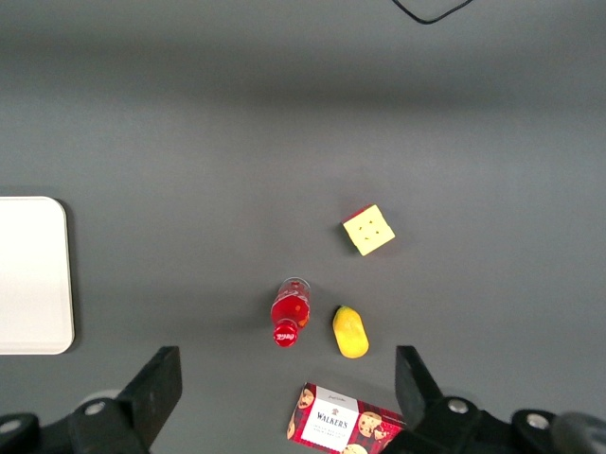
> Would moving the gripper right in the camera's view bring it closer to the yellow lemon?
yes
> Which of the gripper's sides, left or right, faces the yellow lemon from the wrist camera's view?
right
